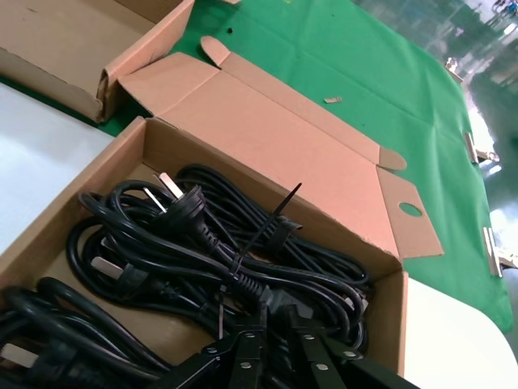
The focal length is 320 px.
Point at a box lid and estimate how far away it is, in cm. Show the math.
Pixel: (232, 107)
Opposite edges: (157, 61), (437, 236)
Size in pixels = sqrt((437 - 157)**2 + (236 - 61)**2) = 330 px
True size ~ 32.8 cm
Distance = focal length * true size / size in pixels = 320 * 32.8 / 330 = 31.8 cm
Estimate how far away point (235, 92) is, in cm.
35.4
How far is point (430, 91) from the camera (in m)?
0.613
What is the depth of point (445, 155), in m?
0.519
